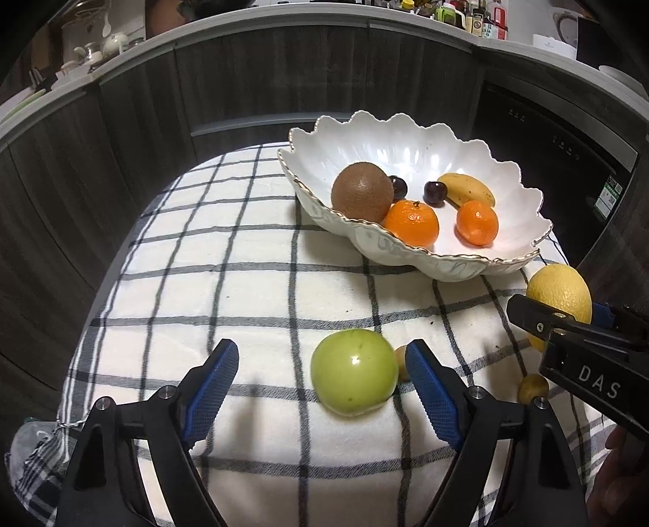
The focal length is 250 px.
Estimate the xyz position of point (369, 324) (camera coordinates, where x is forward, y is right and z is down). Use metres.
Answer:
(0.177, 0.034, 0.035)

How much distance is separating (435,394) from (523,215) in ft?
0.781

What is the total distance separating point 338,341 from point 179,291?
0.483 ft

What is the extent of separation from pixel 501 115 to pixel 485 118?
0.283ft

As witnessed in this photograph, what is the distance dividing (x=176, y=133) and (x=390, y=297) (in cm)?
90.2

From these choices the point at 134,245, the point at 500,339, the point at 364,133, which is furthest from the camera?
the point at 364,133

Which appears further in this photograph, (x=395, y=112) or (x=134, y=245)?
(x=395, y=112)

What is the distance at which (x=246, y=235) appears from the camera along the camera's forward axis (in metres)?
0.234

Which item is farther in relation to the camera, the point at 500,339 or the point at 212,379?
the point at 500,339

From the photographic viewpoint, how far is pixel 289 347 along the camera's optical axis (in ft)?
0.539

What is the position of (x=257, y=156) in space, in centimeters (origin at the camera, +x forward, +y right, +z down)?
(35.3, -10.2, -18.8)

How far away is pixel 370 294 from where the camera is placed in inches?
7.60

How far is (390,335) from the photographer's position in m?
0.171

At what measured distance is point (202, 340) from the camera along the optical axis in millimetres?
163

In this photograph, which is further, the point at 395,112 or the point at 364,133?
the point at 395,112

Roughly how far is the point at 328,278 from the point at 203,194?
208 millimetres

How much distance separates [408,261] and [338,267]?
68 mm

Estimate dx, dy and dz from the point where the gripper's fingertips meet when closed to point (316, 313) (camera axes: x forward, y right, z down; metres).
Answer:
(0.051, -0.004, -0.007)

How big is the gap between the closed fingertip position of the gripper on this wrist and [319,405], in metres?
0.046

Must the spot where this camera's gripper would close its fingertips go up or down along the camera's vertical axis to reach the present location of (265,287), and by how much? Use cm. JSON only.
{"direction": "up", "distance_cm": 2.6}

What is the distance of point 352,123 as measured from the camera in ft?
0.959

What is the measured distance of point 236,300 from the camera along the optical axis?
0.187 metres

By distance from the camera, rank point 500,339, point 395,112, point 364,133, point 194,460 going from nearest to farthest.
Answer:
1. point 194,460
2. point 500,339
3. point 364,133
4. point 395,112

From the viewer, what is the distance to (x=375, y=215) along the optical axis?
0.201 metres

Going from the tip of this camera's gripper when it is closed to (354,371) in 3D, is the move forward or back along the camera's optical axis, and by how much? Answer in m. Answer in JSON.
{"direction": "back", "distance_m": 0.018}

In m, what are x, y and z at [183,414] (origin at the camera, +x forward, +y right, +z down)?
(0.062, -0.044, 0.044)

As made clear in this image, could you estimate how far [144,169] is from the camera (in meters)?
0.743
